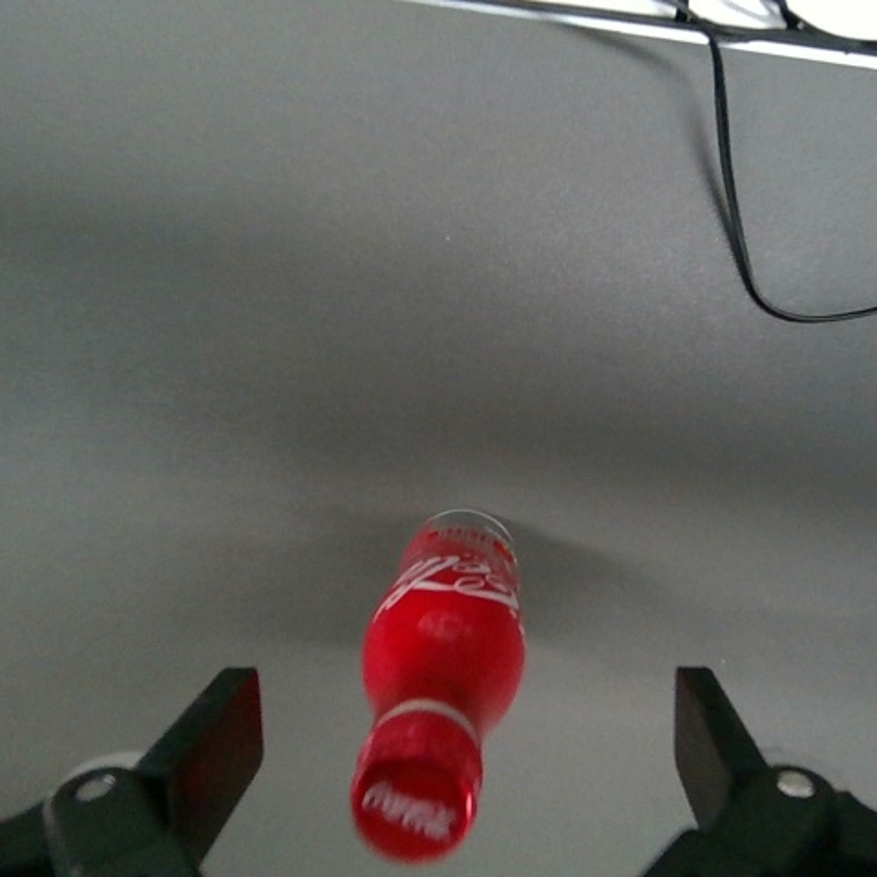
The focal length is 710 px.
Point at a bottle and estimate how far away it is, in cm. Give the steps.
Location: (444, 638)
Endpoints: (364, 679), (514, 692)
Apparent span = sqrt((514 - 364)^2 + (692 - 679)^2) = 151 px
True span: about 4.3 cm
Distance from the camera = focal length * true span / apparent span = 710 * 4.3 / 151 = 20.2 cm
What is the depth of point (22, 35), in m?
0.304
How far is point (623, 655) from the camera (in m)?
0.330
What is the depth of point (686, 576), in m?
0.327
